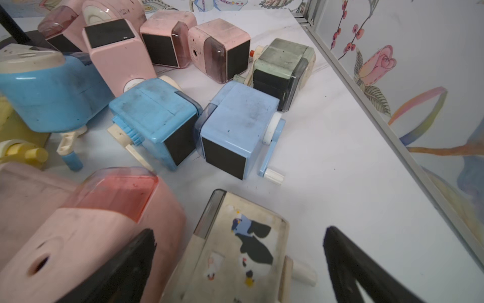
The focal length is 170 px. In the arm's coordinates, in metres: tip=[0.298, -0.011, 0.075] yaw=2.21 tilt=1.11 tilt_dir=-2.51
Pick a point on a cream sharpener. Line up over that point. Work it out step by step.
Cream sharpener: pixel (236, 249)
Where the gripper would land: (236, 246)
Offset right in the picture ≈ 0.000 m
Offset up in the picture ≈ -0.001 m
Picture right, in the arm's axes = (cos(yaw), sin(yaw)) = (cos(2.21), sin(2.21)) = (-0.597, 0.803)
Picture up, in the arm's axes = (-sin(yaw), cos(yaw)) = (-0.803, -0.597)
Move = offset right × picture right + offset up × picture up = 0.000 × (-0.597, 0.803) + (-0.001) × (-0.803, -0.597) = (0.001, 0.001) m
New position = tip + move = (0.298, -0.011) + (0.001, 0.001) = (0.299, -0.010) m
Distance to move = √(0.001² + 0.001²) = 0.001 m
Lined up already (within 0.02 m)? 0.001 < 0.02, so yes
